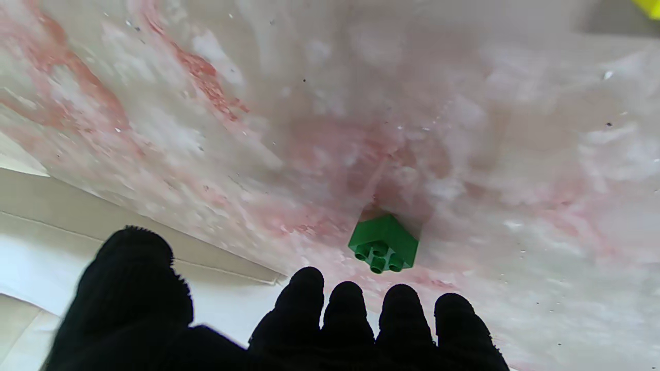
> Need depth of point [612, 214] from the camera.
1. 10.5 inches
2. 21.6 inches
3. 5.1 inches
3.
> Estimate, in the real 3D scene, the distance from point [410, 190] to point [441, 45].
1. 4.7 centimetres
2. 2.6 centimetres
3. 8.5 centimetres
3.
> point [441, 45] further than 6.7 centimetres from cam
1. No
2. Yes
2.
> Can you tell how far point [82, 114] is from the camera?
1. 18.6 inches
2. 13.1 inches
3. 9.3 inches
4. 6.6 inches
3.
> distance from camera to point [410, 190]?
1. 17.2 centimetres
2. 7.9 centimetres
1.
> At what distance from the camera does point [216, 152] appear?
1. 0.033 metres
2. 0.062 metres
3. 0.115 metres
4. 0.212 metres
4.
